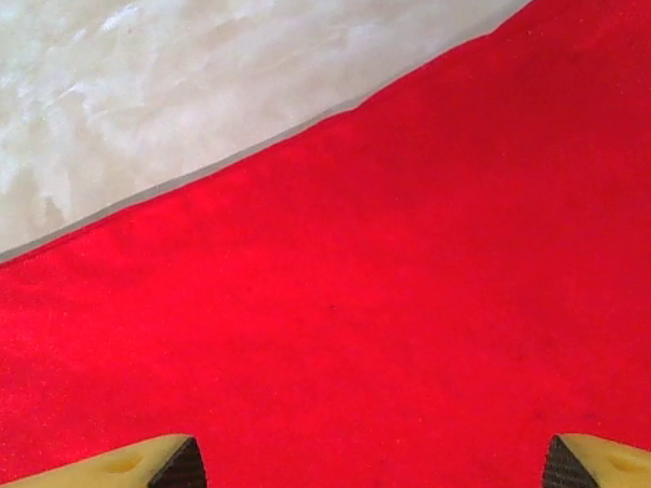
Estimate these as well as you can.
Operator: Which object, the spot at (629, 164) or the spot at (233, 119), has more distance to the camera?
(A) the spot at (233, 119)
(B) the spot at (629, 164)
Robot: (A)
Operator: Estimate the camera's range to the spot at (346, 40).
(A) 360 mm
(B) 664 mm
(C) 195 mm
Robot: (C)
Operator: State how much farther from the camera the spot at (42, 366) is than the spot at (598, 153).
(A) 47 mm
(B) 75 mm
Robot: (B)
